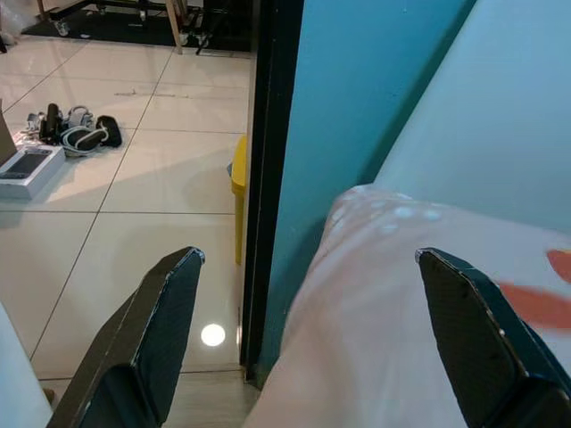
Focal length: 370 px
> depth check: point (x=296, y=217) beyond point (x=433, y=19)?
yes
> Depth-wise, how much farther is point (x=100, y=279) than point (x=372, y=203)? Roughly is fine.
From the viewpoint, point (x=100, y=279) is farther than point (x=372, y=203) by approximately 62 centimetres.
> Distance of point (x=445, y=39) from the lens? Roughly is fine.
The distance between the camera and point (x=445, y=39) comes out to 34 centimetres.
